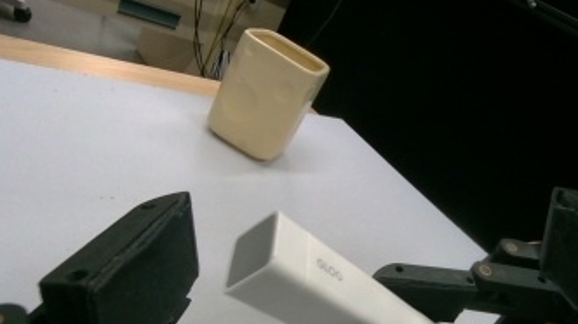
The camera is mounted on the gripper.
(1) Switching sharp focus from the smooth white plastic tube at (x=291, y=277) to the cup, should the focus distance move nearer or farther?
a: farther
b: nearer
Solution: a
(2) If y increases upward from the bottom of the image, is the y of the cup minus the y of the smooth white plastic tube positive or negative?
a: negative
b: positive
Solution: b
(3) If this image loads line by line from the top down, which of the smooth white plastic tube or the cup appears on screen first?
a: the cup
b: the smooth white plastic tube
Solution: a
